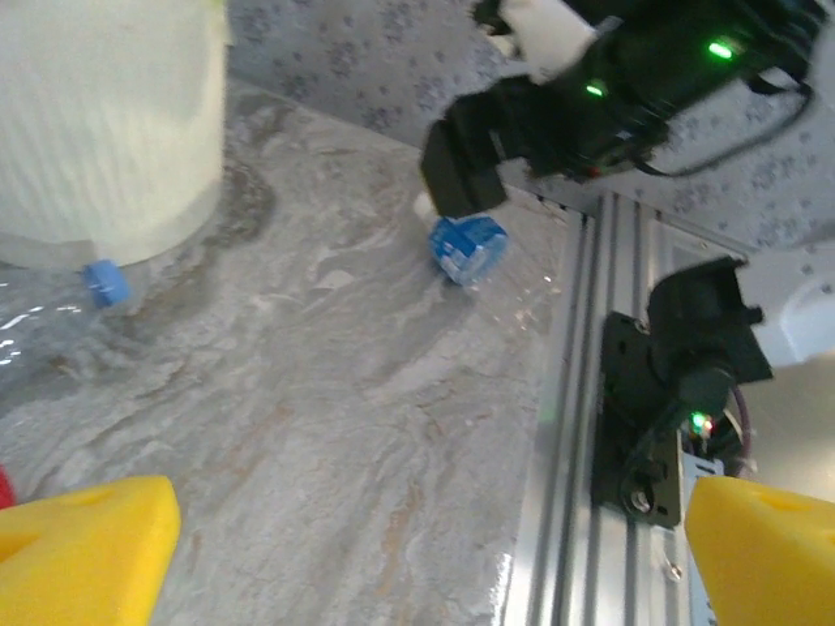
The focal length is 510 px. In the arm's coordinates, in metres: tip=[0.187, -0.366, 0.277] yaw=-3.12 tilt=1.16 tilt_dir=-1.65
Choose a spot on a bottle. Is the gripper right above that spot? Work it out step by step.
Bottle: pixel (47, 307)
Spot straight below the gripper: below the image
Error right in the image ≈ -0.233 m
Error up in the image ≈ 0.209 m
Image right, in the arm's axes = (cos(yaw), sin(yaw)) = (cos(-3.12), sin(-3.12)) = (-1.000, -0.022)
Image up, in the arm's axes = (-sin(yaw), cos(yaw)) = (0.022, -1.000)
Move = error right * image right + error up * image up = -0.233 * (-1.000, -0.022) + 0.209 * (0.022, -1.000) = (0.238, -0.204) m
New position = tip + move = (0.187, -0.366) + (0.238, -0.204) = (0.425, -0.570) m
Length of the move = sqrt(0.238^2 + (-0.204)^2) = 0.313 m
Lined up (within 0.02 m)? 0.313 >= 0.02, so no
